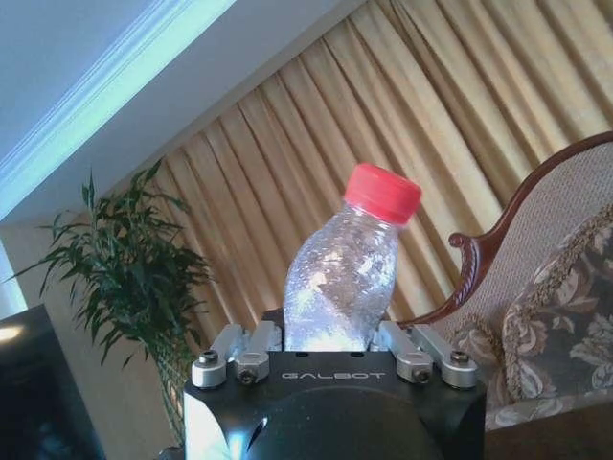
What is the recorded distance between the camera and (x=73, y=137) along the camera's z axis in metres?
2.021

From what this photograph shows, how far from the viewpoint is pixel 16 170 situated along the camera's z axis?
2.213 metres

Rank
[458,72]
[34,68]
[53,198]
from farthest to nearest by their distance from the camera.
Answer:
[53,198] > [458,72] > [34,68]

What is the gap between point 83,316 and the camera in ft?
8.206

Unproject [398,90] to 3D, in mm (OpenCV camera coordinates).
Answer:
(546, -802, 2116)

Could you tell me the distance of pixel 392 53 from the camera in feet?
6.922

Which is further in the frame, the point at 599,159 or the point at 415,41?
the point at 415,41

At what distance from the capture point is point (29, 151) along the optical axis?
84.28 inches

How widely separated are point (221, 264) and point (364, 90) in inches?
58.76

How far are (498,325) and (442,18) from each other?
1.644 metres

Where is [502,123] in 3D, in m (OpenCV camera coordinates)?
(1.047, -0.572, 1.952)

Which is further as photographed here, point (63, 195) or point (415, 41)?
point (63, 195)

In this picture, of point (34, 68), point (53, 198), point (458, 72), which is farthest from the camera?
point (53, 198)

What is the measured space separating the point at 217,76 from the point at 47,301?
180.9cm

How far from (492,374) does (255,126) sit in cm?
195.7

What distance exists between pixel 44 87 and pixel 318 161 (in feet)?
4.900

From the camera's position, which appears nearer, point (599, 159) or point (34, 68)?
point (599, 159)

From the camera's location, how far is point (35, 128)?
205.5 cm

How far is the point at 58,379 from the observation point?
2059 mm

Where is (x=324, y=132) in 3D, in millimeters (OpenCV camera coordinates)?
(133, -612, 2305)

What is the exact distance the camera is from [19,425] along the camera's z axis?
6.328 ft

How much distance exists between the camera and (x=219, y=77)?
208.4cm

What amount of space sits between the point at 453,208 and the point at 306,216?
868mm
